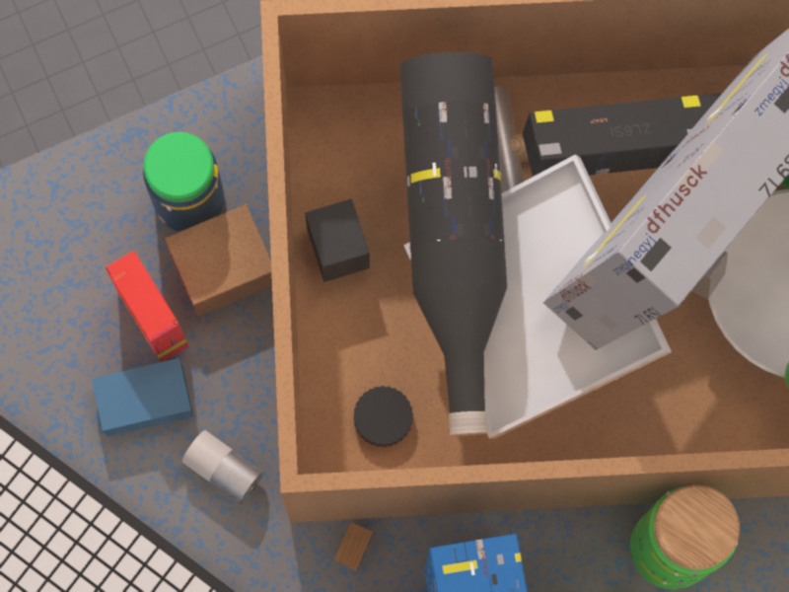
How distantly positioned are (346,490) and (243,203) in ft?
1.099

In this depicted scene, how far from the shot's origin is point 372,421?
5.414 feet

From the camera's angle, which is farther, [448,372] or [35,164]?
[35,164]

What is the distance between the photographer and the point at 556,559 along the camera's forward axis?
1.640m

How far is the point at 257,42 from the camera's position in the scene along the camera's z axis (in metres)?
2.741

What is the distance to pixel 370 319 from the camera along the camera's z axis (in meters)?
1.686

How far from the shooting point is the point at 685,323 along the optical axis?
1688 millimetres

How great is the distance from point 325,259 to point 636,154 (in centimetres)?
27.4

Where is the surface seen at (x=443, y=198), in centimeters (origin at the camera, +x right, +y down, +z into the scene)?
(3.8, -7.6, 153.7)

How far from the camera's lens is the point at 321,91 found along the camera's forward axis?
1737mm

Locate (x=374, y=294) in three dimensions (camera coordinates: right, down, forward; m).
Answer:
(-0.018, -0.001, 1.692)

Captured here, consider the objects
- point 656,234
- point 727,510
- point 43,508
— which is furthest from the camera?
point 43,508

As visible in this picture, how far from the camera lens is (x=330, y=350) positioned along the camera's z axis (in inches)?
66.10

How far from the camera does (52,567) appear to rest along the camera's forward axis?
1617mm

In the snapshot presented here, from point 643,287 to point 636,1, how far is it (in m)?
0.314

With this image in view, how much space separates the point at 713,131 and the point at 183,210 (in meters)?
0.459

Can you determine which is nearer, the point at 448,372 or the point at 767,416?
the point at 448,372
